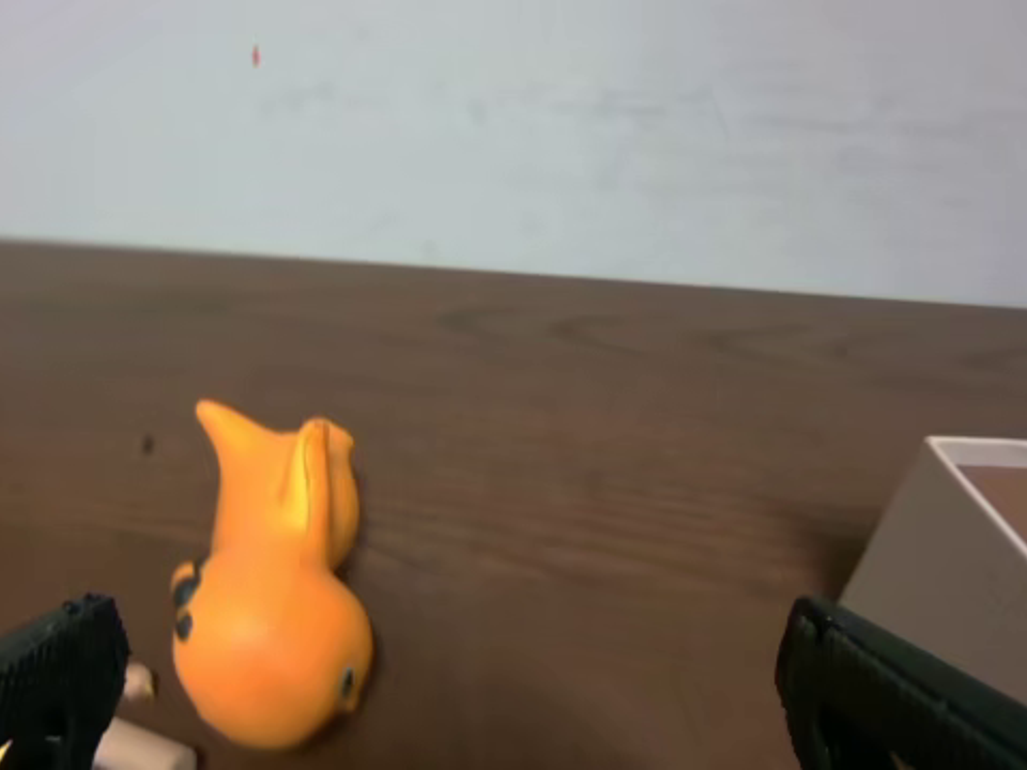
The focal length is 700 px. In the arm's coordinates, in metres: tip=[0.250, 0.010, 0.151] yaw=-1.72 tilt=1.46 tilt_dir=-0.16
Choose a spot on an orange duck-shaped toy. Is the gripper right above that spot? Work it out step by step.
Orange duck-shaped toy: pixel (272, 642)
Going straight down, the gripper lands: below the picture
Offset right in the picture ≈ -0.046 m
Offset up in the picture ≈ 0.078 m
Picture right, in the arm's axes = (cos(yaw), sin(yaw)) = (cos(-1.72), sin(-1.72)) = (-0.149, -0.989)
Picture up, in the arm's axes = (-sin(yaw), cos(yaw)) = (0.989, -0.149)
Move = offset right * picture right + offset up * picture up = -0.046 * (-0.149, -0.989) + 0.078 * (0.989, -0.149) = (0.084, 0.034) m
Target = tip + move = (0.250, 0.010) + (0.084, 0.034) = (0.334, 0.044) m
Distance to move = sqrt(0.084^2 + 0.034^2) = 0.091 m
Lined up (within 0.02 m)? 0.091 >= 0.02, so no
